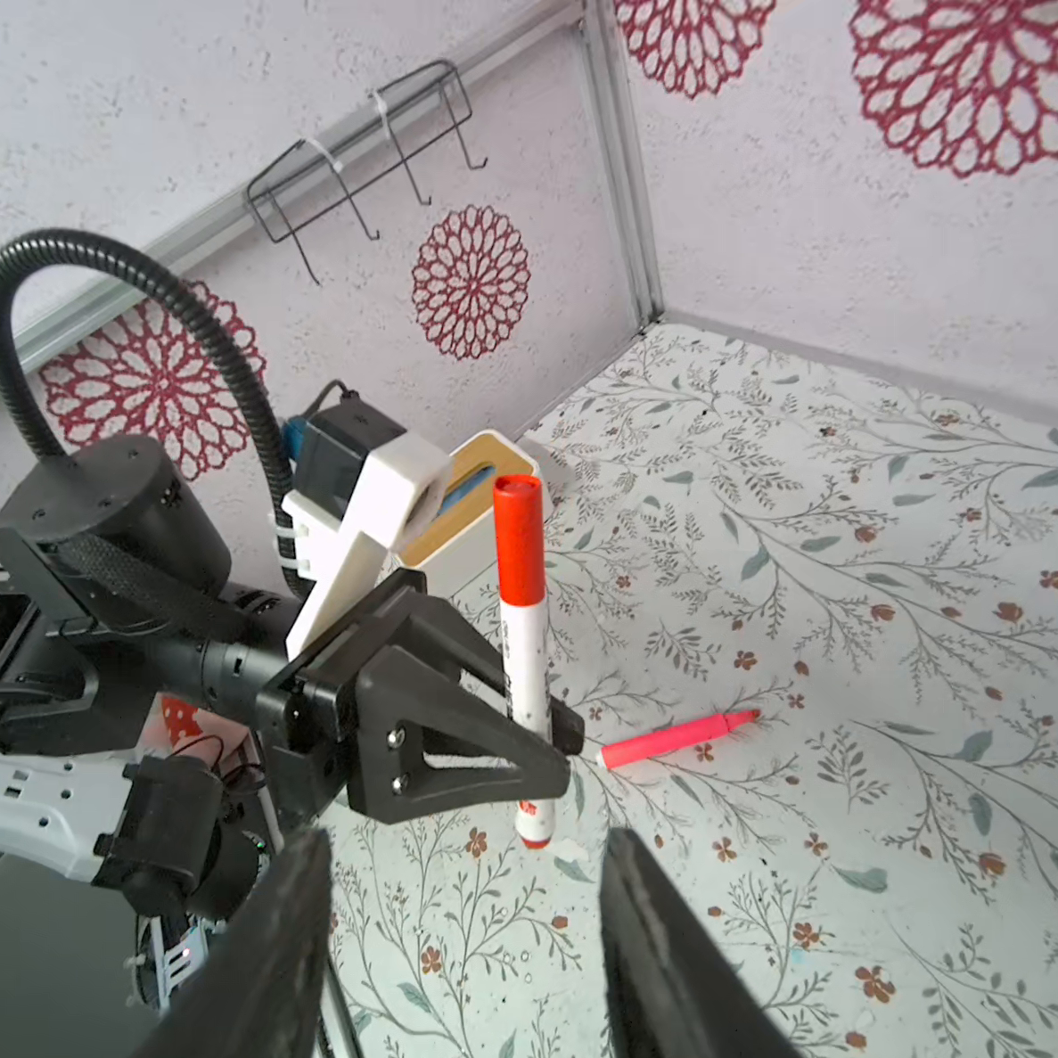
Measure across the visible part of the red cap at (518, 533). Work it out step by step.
True size ≈ 4.1 cm
Endpoints: (517, 475), (521, 606)
Size in the image = √((521 - 517)² + (606 - 475)²) = 131 px
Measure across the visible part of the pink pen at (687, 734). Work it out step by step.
True size ≈ 12.0 cm
Endpoints: (600, 759), (759, 714)
Size in the image = √((759 - 600)² + (759 - 714)²) = 165 px
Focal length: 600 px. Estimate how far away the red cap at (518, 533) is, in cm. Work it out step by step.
Distance = focal length × true size / size in the image = 600 × 4.1 / 131 = 18.8 cm
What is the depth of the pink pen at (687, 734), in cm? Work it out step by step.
Distance = focal length × true size / size in the image = 600 × 12.0 / 165 = 43.6 cm
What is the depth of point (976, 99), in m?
0.456
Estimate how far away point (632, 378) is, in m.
0.767
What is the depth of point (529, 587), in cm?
19.0
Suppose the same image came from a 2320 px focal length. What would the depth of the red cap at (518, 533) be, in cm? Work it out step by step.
Distance = focal length × true size / size in the image = 2320 × 4.1 / 131 = 72.6 cm
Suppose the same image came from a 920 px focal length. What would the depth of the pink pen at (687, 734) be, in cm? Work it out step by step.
Distance = focal length × true size / size in the image = 920 × 12.0 / 165 = 66.9 cm
